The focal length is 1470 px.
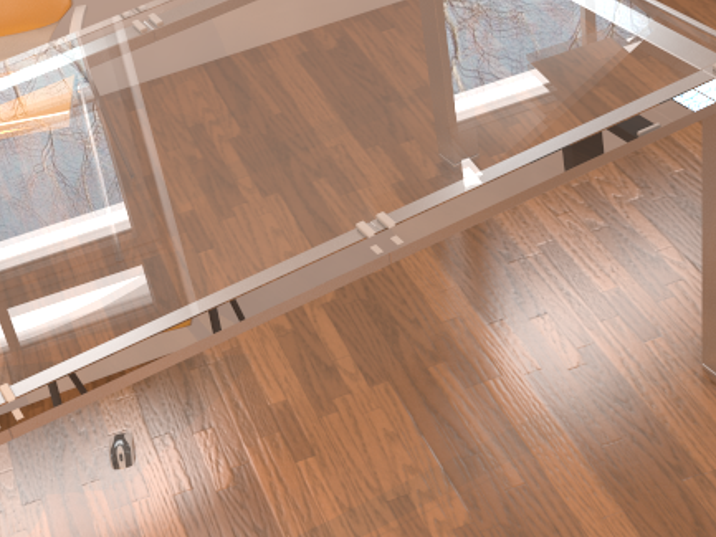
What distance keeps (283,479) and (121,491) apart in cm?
35

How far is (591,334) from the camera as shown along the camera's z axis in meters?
3.29

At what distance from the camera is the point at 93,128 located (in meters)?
2.83

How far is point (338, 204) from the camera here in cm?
250

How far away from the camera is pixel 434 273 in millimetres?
3538

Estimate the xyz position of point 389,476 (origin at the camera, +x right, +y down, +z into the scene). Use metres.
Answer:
(0.06, 0.43, 3.02)

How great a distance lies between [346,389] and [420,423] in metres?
0.21

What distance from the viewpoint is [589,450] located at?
300 cm

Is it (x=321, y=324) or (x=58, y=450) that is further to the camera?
(x=321, y=324)

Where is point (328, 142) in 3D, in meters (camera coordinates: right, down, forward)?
(-0.05, -0.23, 2.66)

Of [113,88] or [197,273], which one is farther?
[113,88]

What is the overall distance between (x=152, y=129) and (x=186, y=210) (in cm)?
30

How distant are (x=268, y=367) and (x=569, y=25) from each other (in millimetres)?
1037

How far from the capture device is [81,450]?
126 inches

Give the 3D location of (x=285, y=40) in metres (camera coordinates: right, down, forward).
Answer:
(-0.15, -0.46, 2.99)

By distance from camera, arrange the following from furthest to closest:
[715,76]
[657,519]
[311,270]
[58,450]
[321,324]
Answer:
[321,324] > [58,450] > [657,519] > [715,76] > [311,270]

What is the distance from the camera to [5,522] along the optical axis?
3055mm

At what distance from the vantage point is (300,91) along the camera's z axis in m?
2.82

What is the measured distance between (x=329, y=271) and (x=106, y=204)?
1.53 ft

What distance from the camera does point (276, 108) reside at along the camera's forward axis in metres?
2.78

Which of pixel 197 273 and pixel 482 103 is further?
pixel 482 103

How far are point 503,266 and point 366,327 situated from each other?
370 mm

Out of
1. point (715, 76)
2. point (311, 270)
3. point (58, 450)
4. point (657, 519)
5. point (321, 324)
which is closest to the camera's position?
point (311, 270)
